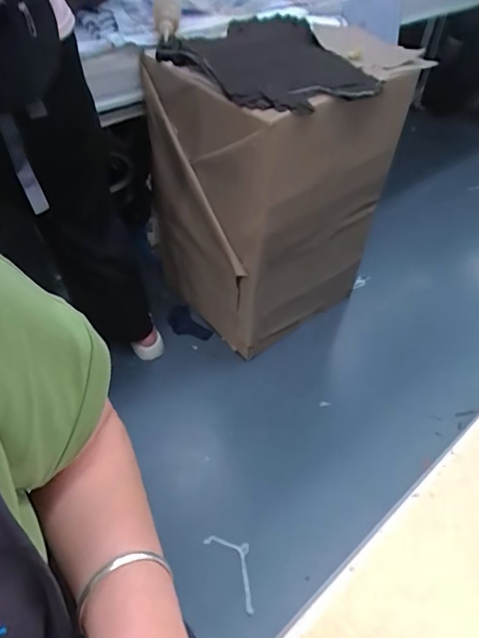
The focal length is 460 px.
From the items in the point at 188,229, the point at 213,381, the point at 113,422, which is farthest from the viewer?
the point at 213,381

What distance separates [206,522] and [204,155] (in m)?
0.880

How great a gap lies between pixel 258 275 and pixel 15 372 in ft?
3.246

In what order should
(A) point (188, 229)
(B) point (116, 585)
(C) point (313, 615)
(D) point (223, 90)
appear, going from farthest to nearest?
(A) point (188, 229) > (D) point (223, 90) > (C) point (313, 615) > (B) point (116, 585)

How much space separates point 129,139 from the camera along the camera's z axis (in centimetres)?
124.7

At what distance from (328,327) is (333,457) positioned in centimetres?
48.0

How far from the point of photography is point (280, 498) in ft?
3.896

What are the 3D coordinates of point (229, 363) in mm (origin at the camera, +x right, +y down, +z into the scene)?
(-29, 133, 1386)

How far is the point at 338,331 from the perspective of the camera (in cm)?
162.8

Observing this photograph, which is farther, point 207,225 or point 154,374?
point 154,374

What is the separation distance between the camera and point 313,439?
1273mm

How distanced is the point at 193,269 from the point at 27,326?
3.551 ft

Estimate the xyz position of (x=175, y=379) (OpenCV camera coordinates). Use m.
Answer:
(-0.191, 0.180, 1.379)

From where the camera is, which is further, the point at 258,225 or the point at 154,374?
the point at 154,374

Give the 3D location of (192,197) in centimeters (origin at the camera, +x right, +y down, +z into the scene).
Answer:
(-11.2, -29.0, 110.4)

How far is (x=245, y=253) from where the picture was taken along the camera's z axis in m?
1.143

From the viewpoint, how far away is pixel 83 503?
30.1 centimetres

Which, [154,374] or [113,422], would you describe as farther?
[154,374]

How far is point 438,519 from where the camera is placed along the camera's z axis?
361 millimetres

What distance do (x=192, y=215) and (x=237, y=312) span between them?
27.7 cm

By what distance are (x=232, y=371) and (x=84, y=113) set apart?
80.1 centimetres

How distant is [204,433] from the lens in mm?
1287

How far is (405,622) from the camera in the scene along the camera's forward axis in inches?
12.36
